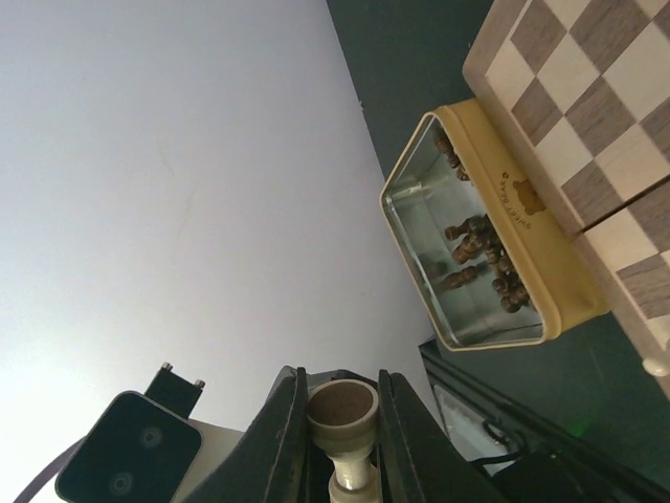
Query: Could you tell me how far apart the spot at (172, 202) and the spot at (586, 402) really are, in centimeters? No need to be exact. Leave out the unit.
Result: 55
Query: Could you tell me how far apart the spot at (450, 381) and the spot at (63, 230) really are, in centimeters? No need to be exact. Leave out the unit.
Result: 59
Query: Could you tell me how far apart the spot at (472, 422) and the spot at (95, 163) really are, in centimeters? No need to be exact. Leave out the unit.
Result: 63
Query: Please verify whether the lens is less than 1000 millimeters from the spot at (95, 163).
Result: Yes.
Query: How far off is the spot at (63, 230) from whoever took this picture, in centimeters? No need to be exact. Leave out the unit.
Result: 57
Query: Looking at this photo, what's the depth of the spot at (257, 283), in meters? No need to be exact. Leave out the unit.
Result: 0.62
